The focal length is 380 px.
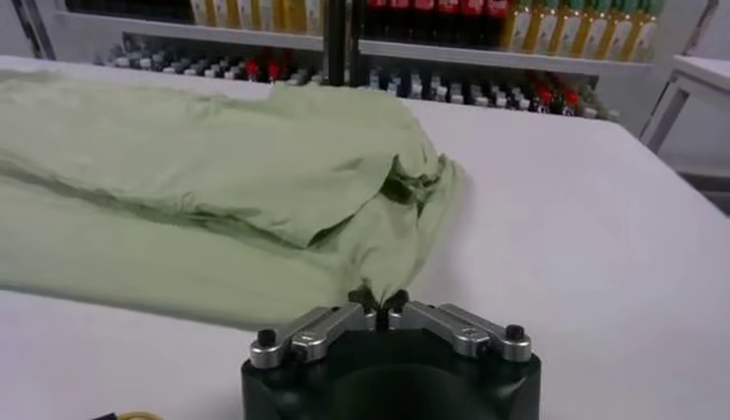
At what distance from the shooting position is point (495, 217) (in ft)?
1.06

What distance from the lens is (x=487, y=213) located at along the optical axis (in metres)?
0.33

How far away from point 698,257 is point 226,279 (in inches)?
14.11

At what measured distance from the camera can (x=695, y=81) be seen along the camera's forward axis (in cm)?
90.5

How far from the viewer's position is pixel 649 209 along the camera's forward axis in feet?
1.15

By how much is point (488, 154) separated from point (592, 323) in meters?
0.23

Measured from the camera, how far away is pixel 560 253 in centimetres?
28.9

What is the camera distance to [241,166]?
346 millimetres

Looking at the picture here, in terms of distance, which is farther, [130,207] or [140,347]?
[130,207]

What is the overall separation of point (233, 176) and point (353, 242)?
134 millimetres

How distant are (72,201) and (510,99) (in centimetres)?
125.7

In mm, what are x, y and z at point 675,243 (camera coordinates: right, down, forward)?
(254, 24, 310)

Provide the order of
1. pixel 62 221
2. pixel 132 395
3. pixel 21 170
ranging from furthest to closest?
1. pixel 21 170
2. pixel 62 221
3. pixel 132 395

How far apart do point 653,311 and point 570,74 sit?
4.517ft

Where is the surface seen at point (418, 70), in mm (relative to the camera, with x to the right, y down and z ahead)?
(178, -525, 1374)

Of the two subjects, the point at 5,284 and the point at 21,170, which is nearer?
the point at 5,284

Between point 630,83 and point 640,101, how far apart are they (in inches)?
3.42

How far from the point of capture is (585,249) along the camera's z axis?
29.5 cm

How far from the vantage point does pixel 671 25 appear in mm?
1053

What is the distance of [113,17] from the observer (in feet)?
3.86

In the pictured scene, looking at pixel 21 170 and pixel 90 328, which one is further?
pixel 21 170

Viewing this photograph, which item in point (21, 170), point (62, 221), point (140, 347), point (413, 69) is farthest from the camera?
point (413, 69)

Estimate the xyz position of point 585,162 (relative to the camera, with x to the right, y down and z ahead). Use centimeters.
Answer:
(24.0, -5.8, 41.8)
